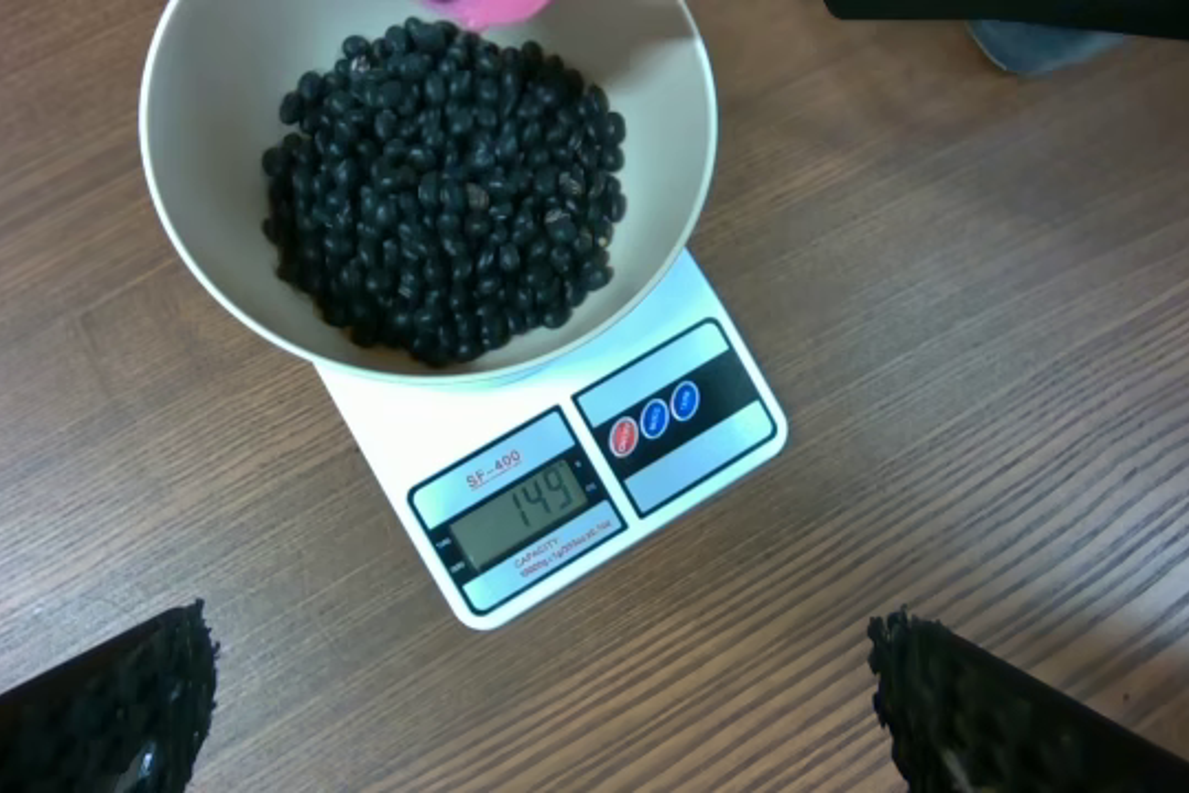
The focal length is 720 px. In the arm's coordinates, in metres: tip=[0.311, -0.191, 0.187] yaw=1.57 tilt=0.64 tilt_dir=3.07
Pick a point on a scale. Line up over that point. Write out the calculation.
Scale: at (562, 461)
Where the gripper would land: (532, 573)
Error right in the picture ≈ 0.010 m
Error up in the picture ≈ 0.043 m
Picture right, in the arm's axes = (cos(yaw), sin(yaw)) = (cos(1.57), sin(1.57)) = (0.001, 1.000)
Picture up, in the arm's axes = (-sin(yaw), cos(yaw)) = (-1.000, 0.001)
Move = error right × picture right + error up × picture up = 0.010 × (0.001, 1.000) + 0.043 × (-1.000, 0.001) = (-0.043, 0.010) m
Target = tip + move = (0.311, -0.191) + (-0.043, 0.010) = (0.268, -0.181) m
Distance to move = √((-0.043)² + 0.010²) = 0.044 m
Already lined up (within 0.02 m)? 0.044 ≥ 0.02, so no
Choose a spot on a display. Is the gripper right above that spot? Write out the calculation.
Display: at (542, 498)
Where the gripper would land: (532, 573)
Error right in the picture ≈ 0.003 m
Error up in the picture ≈ 0.028 m
Picture right, in the arm's axes = (cos(yaw), sin(yaw)) = (cos(1.57), sin(1.57)) = (0.001, 1.000)
Picture up, in the arm's axes = (-sin(yaw), cos(yaw)) = (-1.000, 0.001)
Move = error right × picture right + error up × picture up = 0.003 × (0.001, 1.000) + 0.028 × (-1.000, 0.001) = (-0.028, 0.003) m
Target = tip + move = (0.311, -0.191) + (-0.028, 0.003) = (0.283, -0.188) m
Distance to move = √((-0.028)² + 0.003²) = 0.028 m
Lined up (within 0.02 m)? 0.028 ≥ 0.02, so no
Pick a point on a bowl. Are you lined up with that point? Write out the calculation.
Bowl: at (234, 51)
Where the gripper would land: (532, 573)
Error right in the picture ≈ -0.102 m
Error up in the picture ≈ 0.168 m
Picture right, in the arm's axes = (cos(yaw), sin(yaw)) = (cos(1.57), sin(1.57)) = (0.001, 1.000)
Picture up, in the arm's axes = (-sin(yaw), cos(yaw)) = (-1.000, 0.001)
Move = error right × picture right + error up × picture up = -0.102 × (0.001, 1.000) + 0.168 × (-1.000, 0.001) = (-0.168, -0.102) m
Target = tip + move = (0.311, -0.191) + (-0.168, -0.102) = (0.143, -0.293) m
Distance to move = √((-0.168)² + (-0.102)²) = 0.197 m
Lined up (within 0.02 m)? 0.197 ≥ 0.02, so no
